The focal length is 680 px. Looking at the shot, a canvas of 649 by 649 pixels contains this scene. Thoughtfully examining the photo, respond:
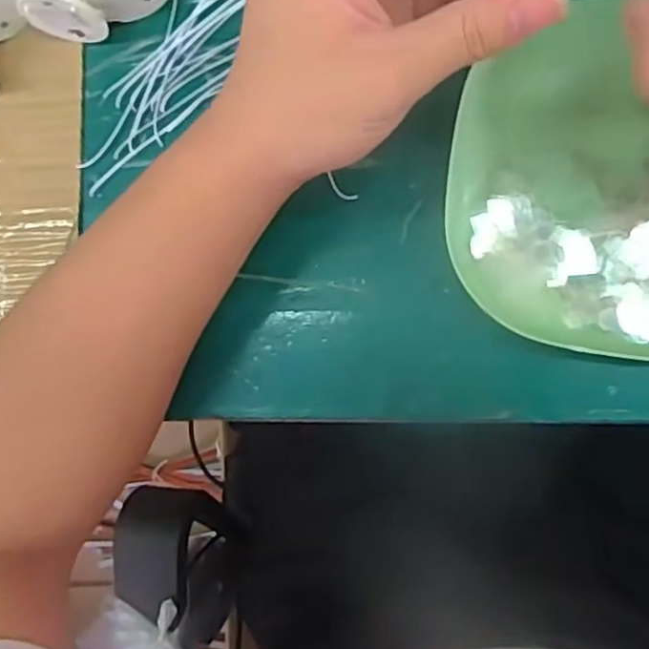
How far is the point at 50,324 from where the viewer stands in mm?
270

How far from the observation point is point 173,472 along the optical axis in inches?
40.99

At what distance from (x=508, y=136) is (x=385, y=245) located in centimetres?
7.3

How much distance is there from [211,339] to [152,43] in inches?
5.82

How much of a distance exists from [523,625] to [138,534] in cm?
27.6

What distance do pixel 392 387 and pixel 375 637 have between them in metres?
0.258

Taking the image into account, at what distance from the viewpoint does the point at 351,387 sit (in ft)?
1.015

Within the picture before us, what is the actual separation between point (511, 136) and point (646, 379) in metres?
0.119

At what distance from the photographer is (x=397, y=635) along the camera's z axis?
48.1cm

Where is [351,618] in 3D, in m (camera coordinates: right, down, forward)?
(0.021, 0.206, 0.484)

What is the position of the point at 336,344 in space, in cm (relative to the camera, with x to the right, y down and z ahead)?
(0.6, 0.8, 31.0)

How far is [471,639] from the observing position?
47.9cm

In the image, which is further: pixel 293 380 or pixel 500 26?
pixel 293 380

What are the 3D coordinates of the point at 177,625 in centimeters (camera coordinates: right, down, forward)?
(-9.9, 20.5, 47.6)

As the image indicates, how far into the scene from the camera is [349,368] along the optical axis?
309 millimetres

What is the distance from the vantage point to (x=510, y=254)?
0.936 feet

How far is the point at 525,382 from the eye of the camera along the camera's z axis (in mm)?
292

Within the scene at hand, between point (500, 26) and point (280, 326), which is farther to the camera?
point (280, 326)

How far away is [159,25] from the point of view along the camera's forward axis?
33.0 cm

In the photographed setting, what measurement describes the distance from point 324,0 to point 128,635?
1.414 feet

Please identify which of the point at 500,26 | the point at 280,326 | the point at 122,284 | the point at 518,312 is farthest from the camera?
the point at 280,326

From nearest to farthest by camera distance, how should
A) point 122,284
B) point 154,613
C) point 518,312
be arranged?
1. point 122,284
2. point 518,312
3. point 154,613

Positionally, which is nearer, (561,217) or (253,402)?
(561,217)
